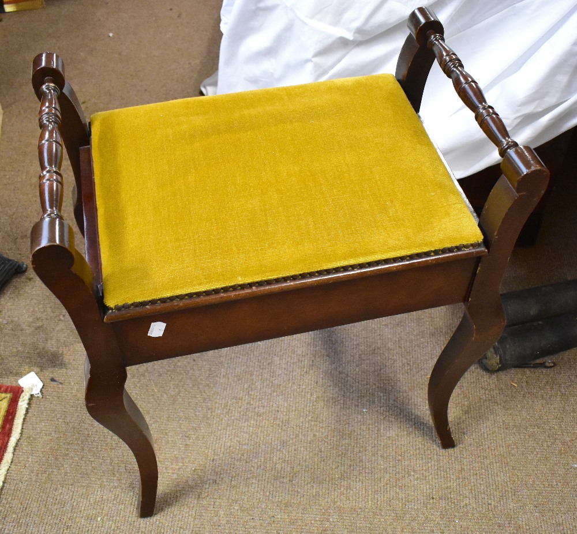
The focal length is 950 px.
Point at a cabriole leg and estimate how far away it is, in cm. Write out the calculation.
Position in the image: (124, 427)
Edges: (87, 359), (153, 512)
Size in the image = √((153 - 87)² + (512 - 359)²) = 167 px
Actual size ≈ 22.9 cm
Distance = focal length × actual size / size in the image = 950 × 22.9 / 167 = 130.3 cm
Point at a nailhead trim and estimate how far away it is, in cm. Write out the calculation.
Position in the image: (297, 275)
Edges: (107, 307), (482, 244)
Size in the image = √((482 - 107)² + (307 - 244)²) = 380 px
Actual size ≈ 47.8 cm
Distance = focal length × actual size / size in the image = 950 × 47.8 / 380 = 119.5 cm
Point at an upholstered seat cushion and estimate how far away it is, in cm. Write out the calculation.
Position in the image: (268, 187)
Edges: (97, 204), (444, 169)
Size in the image = √((444 - 97)² + (204 - 169)²) = 349 px
Actual size ≈ 46.3 cm
Distance = focal length × actual size / size in the image = 950 × 46.3 / 349 = 126.0 cm
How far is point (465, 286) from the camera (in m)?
1.30
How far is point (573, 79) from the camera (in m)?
1.65
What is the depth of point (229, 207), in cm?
123.5
